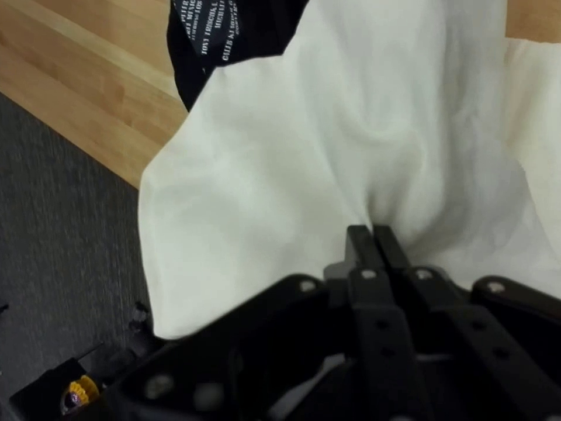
* **distance camera to the spot at (34, 331):** 4.15 m
* **distance camera to the spot at (107, 273):** 2.93 m
* **far object the spot at (149, 338) vs the spot at (24, 321):** The spot at (24, 321)
* **deeper object, the spot at (191, 206) vs the spot at (441, 147):** The spot at (191, 206)
* **depth to the spot at (48, 243):** 3.33 m
* **dist the spot at (107, 273) to the spot at (48, 243):** 0.75 m
